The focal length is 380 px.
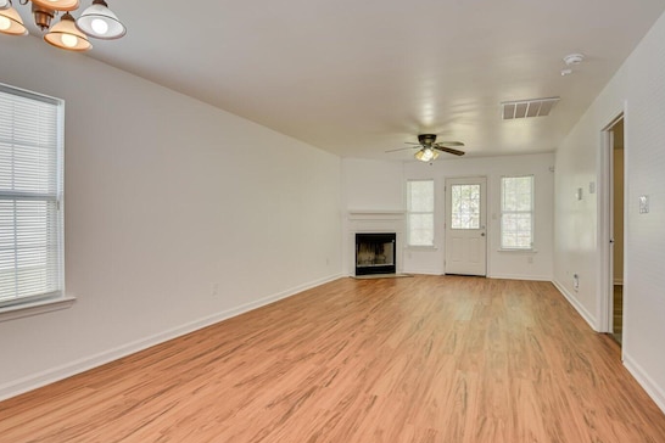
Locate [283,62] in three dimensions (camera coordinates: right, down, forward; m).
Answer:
(-0.40, -1.30, 3.11)

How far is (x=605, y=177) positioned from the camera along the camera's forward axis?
384cm

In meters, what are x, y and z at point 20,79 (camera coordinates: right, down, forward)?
(-2.17, -0.99, 2.67)

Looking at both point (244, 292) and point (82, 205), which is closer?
point (82, 205)

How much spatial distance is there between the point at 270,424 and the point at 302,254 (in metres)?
4.10

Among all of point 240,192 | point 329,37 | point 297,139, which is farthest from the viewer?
point 297,139

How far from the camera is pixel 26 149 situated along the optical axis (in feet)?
8.93

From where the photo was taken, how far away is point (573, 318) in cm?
450

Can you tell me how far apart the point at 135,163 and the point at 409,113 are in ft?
9.89

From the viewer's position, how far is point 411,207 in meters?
8.29

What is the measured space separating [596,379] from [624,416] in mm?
561

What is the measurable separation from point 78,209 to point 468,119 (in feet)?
14.1

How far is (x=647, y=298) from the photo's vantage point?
8.72 ft

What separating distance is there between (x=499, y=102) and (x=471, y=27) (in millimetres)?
1805

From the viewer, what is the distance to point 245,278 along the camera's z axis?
4.90 meters

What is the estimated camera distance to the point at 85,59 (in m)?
3.05

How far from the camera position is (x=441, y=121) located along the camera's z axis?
485 cm

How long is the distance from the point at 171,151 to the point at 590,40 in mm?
3698

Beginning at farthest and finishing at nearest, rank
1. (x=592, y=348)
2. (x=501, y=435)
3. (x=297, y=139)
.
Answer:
1. (x=297, y=139)
2. (x=592, y=348)
3. (x=501, y=435)

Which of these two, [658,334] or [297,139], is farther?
[297,139]

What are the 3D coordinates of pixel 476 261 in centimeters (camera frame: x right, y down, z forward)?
(297, 81, 779)

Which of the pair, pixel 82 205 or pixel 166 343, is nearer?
pixel 82 205

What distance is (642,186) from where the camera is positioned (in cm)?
272
